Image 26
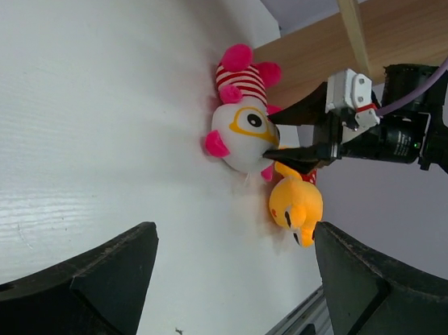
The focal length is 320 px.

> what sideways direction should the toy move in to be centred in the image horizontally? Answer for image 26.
left
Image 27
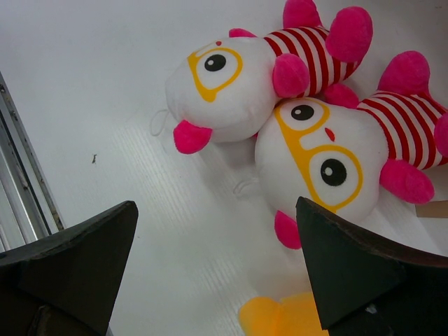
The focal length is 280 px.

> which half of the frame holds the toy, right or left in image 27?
right
